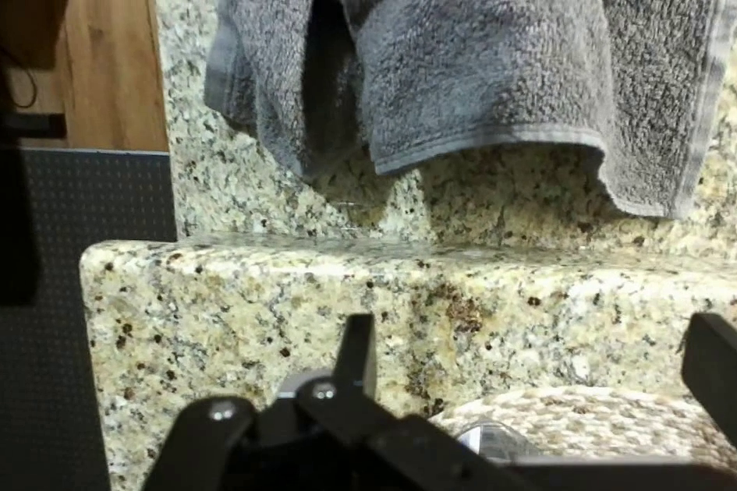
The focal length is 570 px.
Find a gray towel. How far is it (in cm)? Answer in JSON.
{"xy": [481, 72], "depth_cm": 26.2}
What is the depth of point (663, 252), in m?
0.425
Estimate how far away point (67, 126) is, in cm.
134.2
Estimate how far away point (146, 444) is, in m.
0.381
